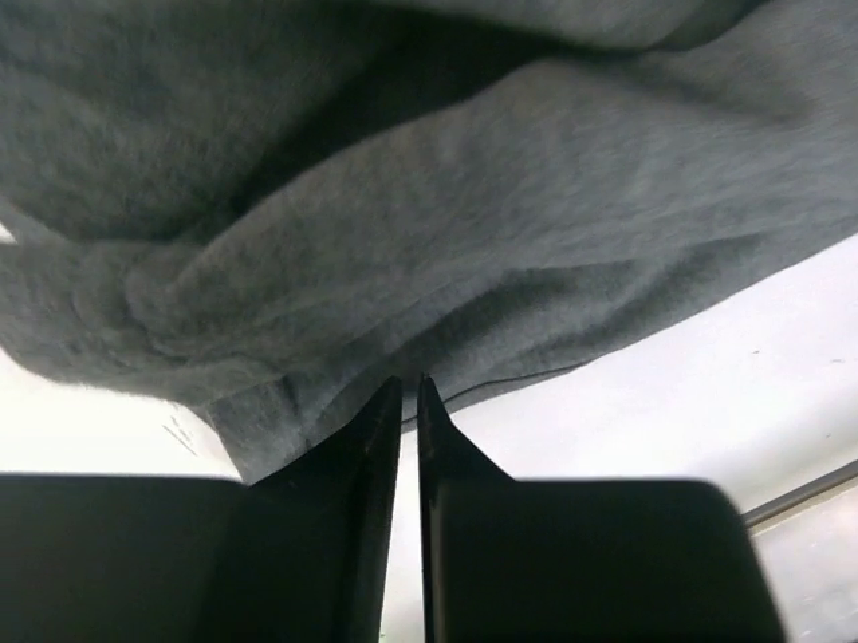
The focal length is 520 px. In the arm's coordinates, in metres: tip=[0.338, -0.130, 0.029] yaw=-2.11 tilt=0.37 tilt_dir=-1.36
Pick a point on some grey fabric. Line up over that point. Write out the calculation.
Grey fabric: at (296, 204)
Spot straight below the gripper: (398, 360)
Error right in the image ~ -0.023 m
Error up in the image ~ 0.073 m
Image right, in the arm's axes = (cos(yaw), sin(yaw)) = (cos(-2.11), sin(-2.11)) = (-0.513, -0.858)
Image up, in the arm's axes = (-sin(yaw), cos(yaw)) = (0.858, -0.513)
Move = error right * image right + error up * image up = -0.023 * (-0.513, -0.858) + 0.073 * (0.858, -0.513) = (0.074, -0.018) m
Goal = tip + move = (0.338, -0.130) + (0.074, -0.018) = (0.412, -0.148) m
Distance to move = sqrt(0.074**2 + (-0.018)**2) = 0.076 m
Lined up already (within 0.02 m)? 0.076 >= 0.02, so no
